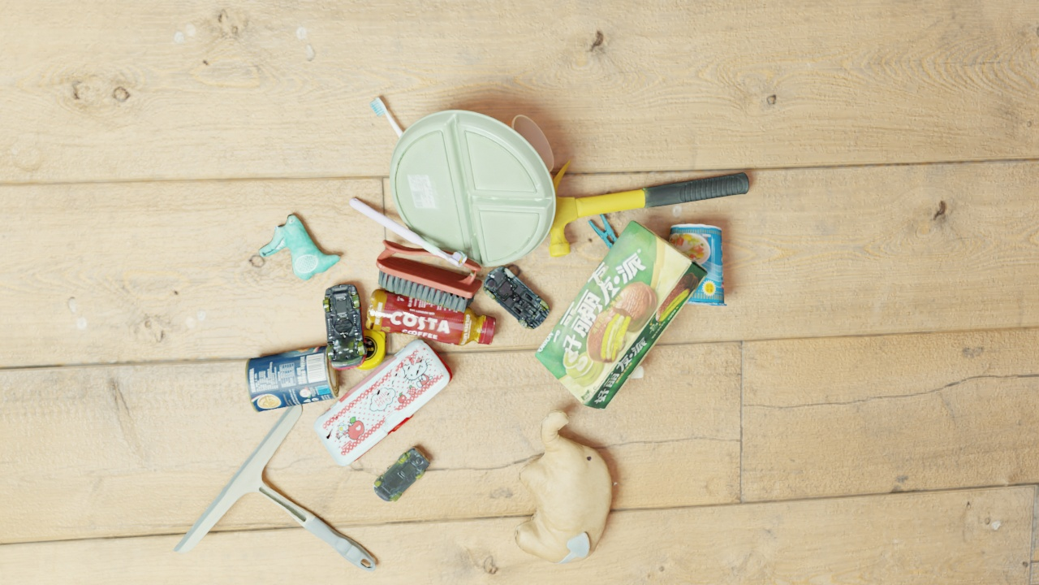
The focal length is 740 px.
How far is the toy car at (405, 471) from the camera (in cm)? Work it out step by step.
Endpoints: (379, 497), (423, 453)
Actual size ≈ 8.9 cm
Apparent size = √((423 − 379)² + (497 − 453)²) = 62 px
Distance from the camera = focal length × actual size ÷ apparent size = 740 × 8.9 ÷ 62 = 106.2 cm
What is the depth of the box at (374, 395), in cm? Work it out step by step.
Endpoints: (324, 447), (438, 356)
Actual size ≈ 20.3 cm
Apparent size = √((438 − 324)² + (447 − 356)²) = 146 px
Distance from the camera = focal length × actual size ÷ apparent size = 740 × 20.3 ÷ 146 = 102.9 cm
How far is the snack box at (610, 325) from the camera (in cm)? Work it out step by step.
Endpoints: (670, 243), (564, 387)
Actual size ≈ 24.3 cm
Apparent size = √((670 − 564)² + (387 − 243)²) = 179 px
Distance from the camera = focal length × actual size ÷ apparent size = 740 × 24.3 ÷ 179 = 100.5 cm
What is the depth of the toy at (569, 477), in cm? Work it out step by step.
Endpoints: (562, 410), (550, 561)
Actual size ≈ 21.8 cm
Apparent size = √((562 − 550)² + (561 − 410)²) = 151 px
Distance from the camera = focal length × actual size ÷ apparent size = 740 × 21.8 ÷ 151 = 106.8 cm
